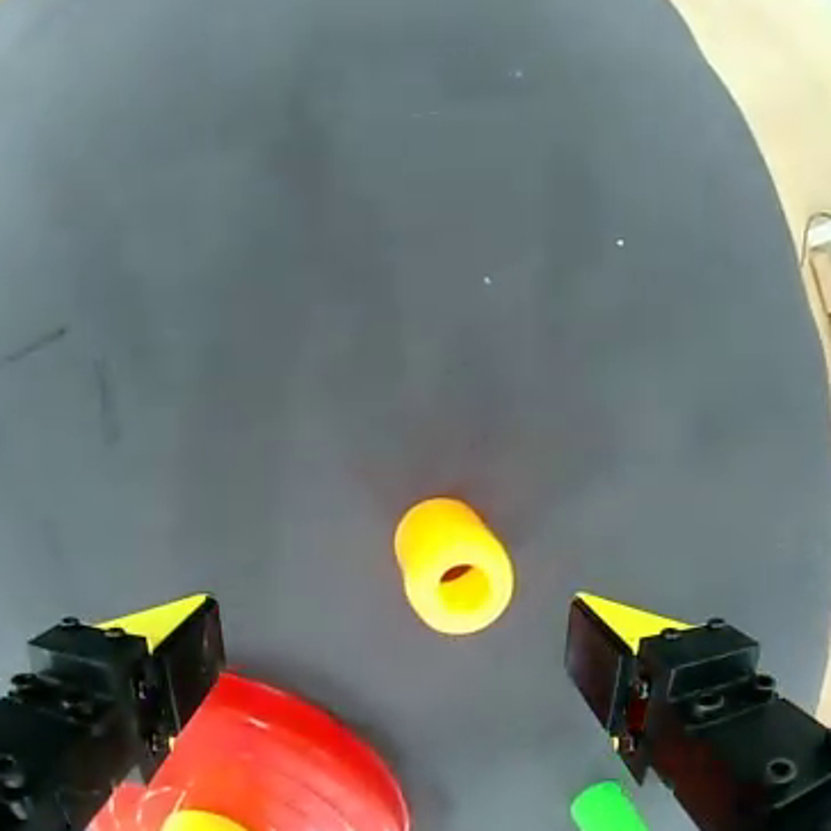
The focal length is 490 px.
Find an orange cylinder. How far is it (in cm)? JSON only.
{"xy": [455, 565], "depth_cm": 11.9}
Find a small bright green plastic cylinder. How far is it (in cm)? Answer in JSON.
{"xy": [608, 820], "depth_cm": 15.0}
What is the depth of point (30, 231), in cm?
15.5
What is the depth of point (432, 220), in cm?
16.2
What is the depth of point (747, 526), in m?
0.169
